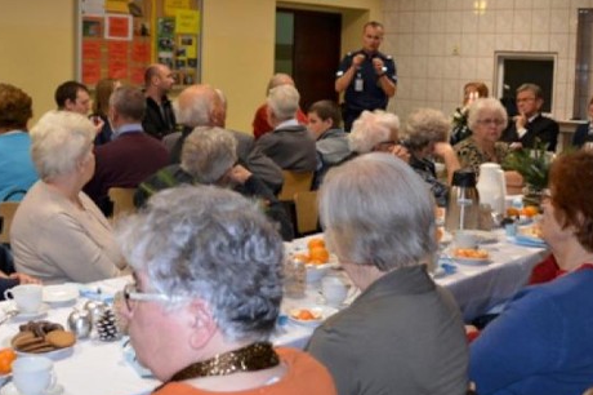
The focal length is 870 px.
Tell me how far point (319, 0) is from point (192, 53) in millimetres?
2044

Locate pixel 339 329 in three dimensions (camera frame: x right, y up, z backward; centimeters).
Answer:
(9, -28, -185)

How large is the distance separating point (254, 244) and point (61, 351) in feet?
3.34

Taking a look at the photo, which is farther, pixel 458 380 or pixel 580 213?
pixel 580 213

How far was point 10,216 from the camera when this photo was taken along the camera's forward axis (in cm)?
403

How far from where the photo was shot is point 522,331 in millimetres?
2147

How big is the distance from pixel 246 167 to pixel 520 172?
1.66 metres

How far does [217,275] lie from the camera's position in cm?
145

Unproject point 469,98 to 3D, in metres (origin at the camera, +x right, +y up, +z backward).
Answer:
(1.67, 0.96, -8.42)

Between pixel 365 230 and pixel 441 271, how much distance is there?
1461mm

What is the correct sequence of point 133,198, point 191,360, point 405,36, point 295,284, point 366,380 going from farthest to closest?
point 405,36
point 133,198
point 295,284
point 366,380
point 191,360

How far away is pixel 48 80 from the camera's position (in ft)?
23.4

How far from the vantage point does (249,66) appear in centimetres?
890

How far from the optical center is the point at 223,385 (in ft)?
4.40

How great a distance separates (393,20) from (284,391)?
956 centimetres

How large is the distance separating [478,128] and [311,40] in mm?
5045

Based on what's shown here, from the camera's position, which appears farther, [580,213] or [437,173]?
[437,173]

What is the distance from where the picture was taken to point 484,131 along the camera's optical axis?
218 inches

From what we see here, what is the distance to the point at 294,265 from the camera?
120 inches

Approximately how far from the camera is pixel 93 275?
3.18 meters

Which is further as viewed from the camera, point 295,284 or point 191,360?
point 295,284

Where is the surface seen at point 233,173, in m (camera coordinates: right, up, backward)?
(-0.30, 0.11, -4.09)

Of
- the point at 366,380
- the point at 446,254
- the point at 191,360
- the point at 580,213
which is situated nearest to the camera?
the point at 191,360
